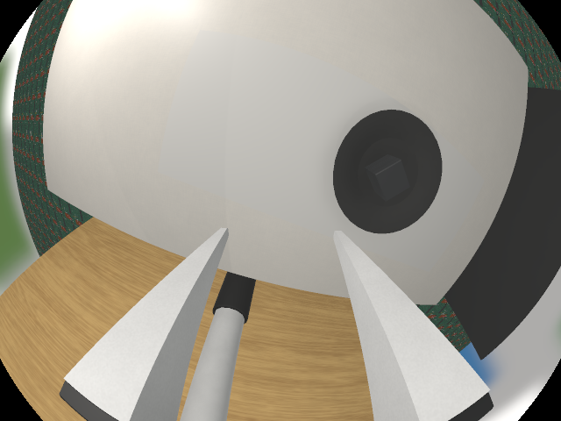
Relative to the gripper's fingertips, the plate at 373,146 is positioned 0.138 m right, 0.027 m up and 0.196 m forward.
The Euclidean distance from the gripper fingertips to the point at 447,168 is 0.363 m.
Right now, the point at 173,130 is 0.282 m from the gripper tips.
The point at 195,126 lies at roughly 0.269 m from the camera.
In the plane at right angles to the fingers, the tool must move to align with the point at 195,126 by 0.136 m left and 0.057 m up.
